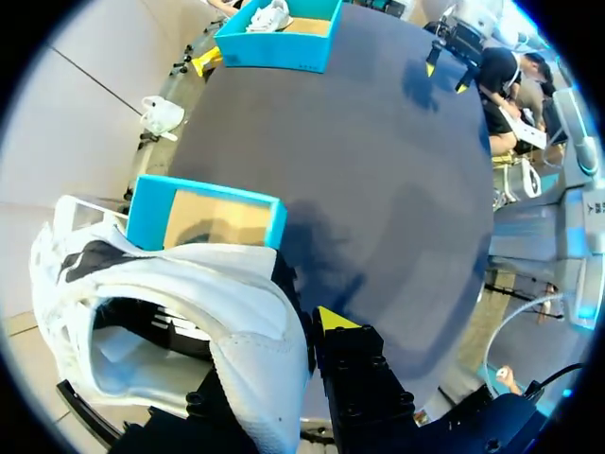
Assess if the spot at pixel [295, 125] is at a larger distance from the camera than the spot at pixel [172, 94].
no
Please tell me the depth of the spot at pixel [400, 306] as seen from the camera.
42.5 cm
Please report the distance between the lens and the spot at pixel [323, 128].
43.0 cm
